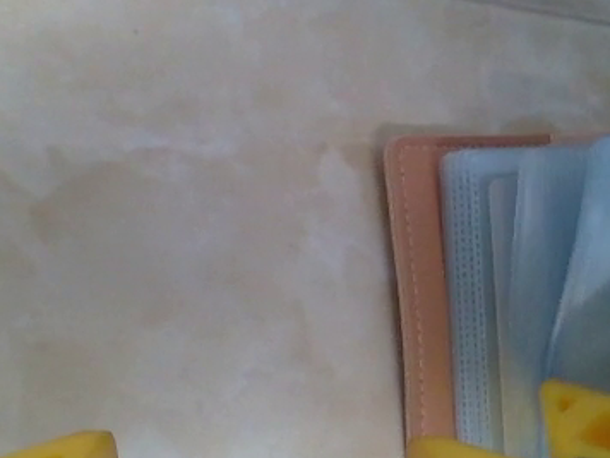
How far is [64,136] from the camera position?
0.450 ft

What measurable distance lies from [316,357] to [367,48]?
79mm

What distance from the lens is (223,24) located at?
15.6 cm

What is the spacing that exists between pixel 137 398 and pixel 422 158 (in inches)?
3.62

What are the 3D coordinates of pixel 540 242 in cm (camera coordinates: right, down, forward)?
(5.6, 0.3, 16.6)

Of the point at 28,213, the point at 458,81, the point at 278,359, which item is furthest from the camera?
the point at 458,81

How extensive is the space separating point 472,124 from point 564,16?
52 mm

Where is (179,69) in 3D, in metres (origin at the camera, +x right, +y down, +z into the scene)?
(-0.028, -0.036, 0.150)

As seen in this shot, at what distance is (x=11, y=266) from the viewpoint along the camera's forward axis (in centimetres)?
13.0

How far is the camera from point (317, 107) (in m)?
0.166

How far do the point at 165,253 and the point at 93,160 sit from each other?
0.082 feet

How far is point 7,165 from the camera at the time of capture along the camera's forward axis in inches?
5.17

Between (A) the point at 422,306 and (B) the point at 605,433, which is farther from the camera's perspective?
(A) the point at 422,306

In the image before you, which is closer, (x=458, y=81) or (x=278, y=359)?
(x=278, y=359)

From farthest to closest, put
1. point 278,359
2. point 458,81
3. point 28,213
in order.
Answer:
point 458,81
point 278,359
point 28,213

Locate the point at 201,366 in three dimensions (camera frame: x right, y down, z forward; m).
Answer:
(-0.023, 0.030, 0.147)

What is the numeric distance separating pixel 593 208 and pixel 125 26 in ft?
0.375

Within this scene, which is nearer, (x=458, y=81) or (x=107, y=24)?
(x=107, y=24)

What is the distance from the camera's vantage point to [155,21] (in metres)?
0.148

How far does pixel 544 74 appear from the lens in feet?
0.663

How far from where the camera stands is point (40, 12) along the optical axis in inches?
5.37

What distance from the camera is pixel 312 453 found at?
158 mm

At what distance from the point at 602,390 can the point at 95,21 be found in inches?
5.77
